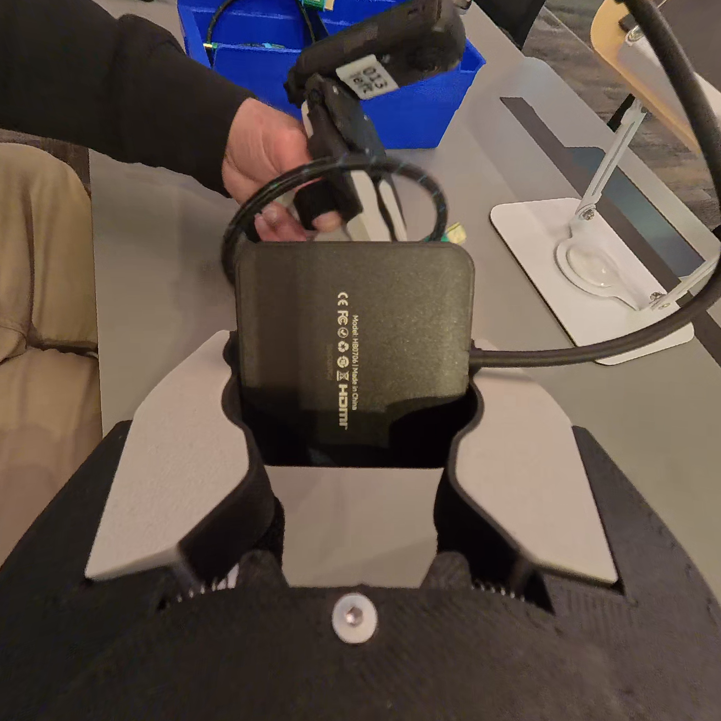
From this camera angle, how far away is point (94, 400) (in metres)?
0.293

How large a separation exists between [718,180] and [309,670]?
13.6 centimetres

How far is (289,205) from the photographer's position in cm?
28.5

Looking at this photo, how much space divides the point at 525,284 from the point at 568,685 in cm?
40.7

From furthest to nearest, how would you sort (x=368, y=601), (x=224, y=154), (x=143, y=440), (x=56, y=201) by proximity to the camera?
(x=56, y=201)
(x=224, y=154)
(x=143, y=440)
(x=368, y=601)

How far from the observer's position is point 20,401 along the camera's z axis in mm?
266

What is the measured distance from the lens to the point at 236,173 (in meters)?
0.287

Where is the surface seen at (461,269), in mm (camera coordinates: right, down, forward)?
(26, -23, 96)

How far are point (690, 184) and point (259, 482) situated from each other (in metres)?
2.927

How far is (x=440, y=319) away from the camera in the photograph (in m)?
0.097

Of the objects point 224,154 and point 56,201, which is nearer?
point 224,154

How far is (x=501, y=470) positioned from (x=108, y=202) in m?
0.405

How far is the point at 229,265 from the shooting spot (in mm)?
280

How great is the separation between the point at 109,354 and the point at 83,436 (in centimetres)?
6.5

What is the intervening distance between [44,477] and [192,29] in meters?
0.480

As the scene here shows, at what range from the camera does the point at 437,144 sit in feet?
1.591

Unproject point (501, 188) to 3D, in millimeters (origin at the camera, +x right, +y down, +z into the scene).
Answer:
(181, -220, 479)

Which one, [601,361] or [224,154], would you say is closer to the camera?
[224,154]

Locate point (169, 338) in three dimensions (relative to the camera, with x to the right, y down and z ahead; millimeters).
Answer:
(-149, -17, 285)

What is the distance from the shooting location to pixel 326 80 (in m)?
0.251

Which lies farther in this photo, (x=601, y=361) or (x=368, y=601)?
(x=601, y=361)

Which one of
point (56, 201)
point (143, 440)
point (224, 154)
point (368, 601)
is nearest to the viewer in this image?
point (368, 601)

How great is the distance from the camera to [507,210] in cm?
45.3
